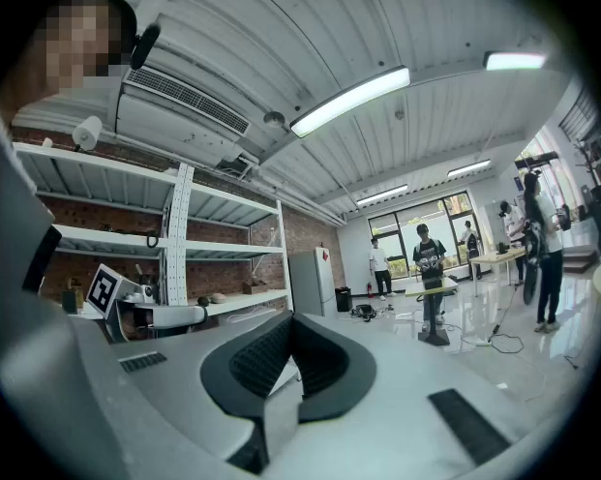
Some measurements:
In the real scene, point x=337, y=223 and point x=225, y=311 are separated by 4.02 metres, point to point.
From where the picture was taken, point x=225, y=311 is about 0.81 metres away.
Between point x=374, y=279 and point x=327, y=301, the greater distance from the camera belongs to point x=374, y=279.
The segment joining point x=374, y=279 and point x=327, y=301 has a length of 2.84 metres.
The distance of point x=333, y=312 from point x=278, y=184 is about 2.14 metres.
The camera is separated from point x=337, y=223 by 4.38 metres.
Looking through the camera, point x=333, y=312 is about 2.16 metres away.
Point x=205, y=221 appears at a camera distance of 1.36 metres.
